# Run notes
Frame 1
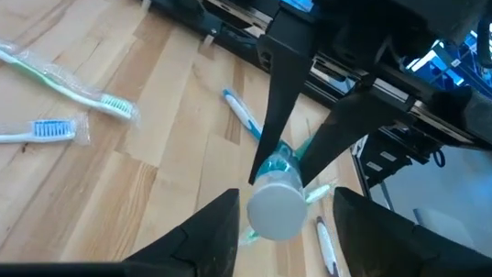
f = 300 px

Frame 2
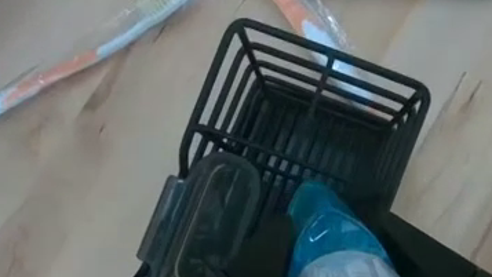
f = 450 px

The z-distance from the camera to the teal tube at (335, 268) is 2.8 inches.
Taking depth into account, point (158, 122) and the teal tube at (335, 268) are 8.0 inches apart.
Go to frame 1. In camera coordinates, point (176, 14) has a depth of 18.5 inches.
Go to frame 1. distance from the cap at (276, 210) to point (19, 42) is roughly 12.7 inches
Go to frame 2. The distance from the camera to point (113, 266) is 10.0 inches.
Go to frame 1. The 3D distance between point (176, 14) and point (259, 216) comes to 17.2 inches.
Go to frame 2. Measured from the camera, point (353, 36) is 9.9 inches away.
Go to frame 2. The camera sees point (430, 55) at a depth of 9.6 inches.
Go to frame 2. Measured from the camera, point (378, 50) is 9.8 inches away.
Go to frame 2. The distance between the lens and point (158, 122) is 10.3 inches.
